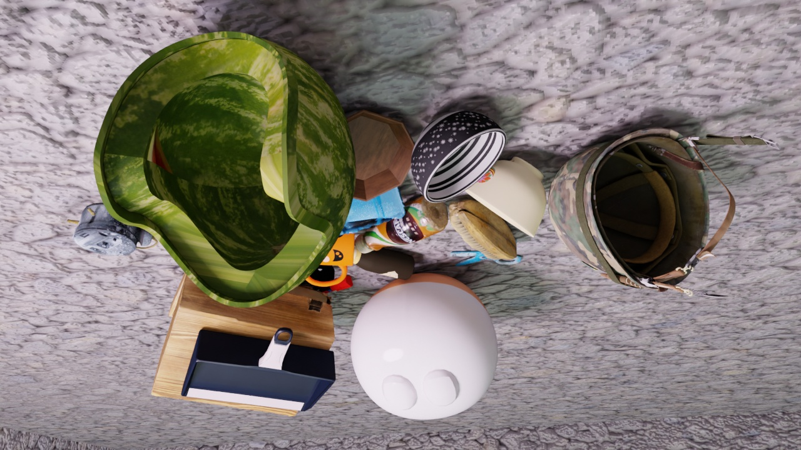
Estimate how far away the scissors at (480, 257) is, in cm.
101.2
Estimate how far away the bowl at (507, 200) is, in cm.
76.3
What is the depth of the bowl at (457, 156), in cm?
68.7
